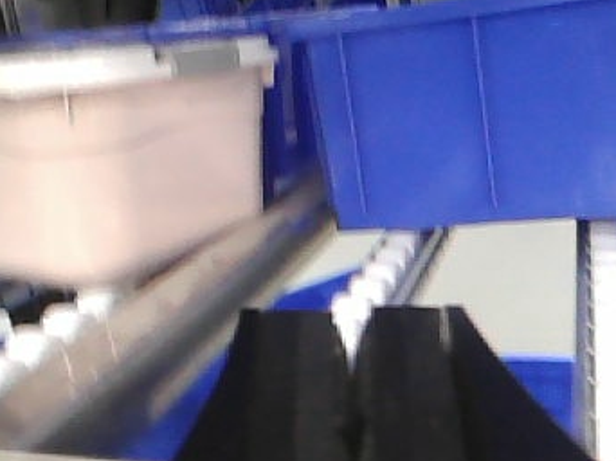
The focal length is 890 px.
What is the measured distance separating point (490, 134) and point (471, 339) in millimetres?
541

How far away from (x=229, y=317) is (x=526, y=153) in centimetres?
24.8

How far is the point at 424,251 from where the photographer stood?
675 mm

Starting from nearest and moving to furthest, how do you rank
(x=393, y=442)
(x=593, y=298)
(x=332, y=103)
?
(x=393, y=442)
(x=593, y=298)
(x=332, y=103)

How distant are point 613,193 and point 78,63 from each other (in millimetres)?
372

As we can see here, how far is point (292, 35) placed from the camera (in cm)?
64.5

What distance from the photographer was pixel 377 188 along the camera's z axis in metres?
0.674

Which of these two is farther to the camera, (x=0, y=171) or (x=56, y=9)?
(x=56, y=9)

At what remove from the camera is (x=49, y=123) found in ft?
1.799

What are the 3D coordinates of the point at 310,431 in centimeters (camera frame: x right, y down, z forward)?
(0.0, 2.0, 9.5)

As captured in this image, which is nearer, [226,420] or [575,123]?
[226,420]

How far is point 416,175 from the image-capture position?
66.3cm

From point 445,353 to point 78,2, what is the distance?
1.427m

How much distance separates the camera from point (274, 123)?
2.458 ft

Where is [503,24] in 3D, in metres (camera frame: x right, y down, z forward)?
(0.134, -0.141, 0.602)

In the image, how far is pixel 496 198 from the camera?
0.654 meters

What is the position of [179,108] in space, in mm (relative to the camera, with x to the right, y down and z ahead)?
(-84, -79, 585)

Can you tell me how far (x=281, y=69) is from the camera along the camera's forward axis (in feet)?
2.295

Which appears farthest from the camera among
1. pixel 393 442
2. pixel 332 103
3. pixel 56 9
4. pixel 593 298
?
pixel 56 9

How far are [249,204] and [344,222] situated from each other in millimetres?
78

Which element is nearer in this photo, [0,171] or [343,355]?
[343,355]

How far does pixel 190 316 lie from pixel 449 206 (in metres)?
0.250

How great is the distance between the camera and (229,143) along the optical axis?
2.070 ft
